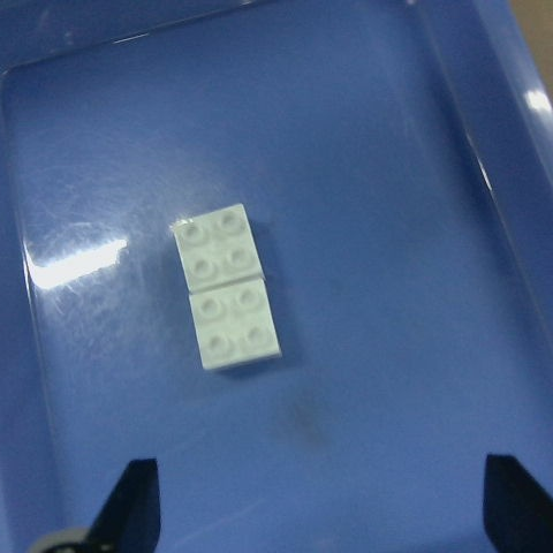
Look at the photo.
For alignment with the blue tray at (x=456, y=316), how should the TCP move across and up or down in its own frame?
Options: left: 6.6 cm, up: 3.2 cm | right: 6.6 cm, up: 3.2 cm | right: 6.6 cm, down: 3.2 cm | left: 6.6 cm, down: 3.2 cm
right: 6.6 cm, up: 3.2 cm
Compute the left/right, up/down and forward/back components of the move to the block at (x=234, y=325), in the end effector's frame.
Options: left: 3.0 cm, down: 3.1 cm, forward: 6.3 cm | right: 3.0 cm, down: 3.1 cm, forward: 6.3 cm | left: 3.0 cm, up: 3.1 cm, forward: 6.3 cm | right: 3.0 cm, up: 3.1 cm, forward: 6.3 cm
left: 3.0 cm, up: 3.1 cm, forward: 6.3 cm
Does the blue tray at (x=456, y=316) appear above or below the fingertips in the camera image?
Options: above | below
above
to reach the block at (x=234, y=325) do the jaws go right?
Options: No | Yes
No
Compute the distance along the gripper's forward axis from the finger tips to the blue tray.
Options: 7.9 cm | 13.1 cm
7.9 cm
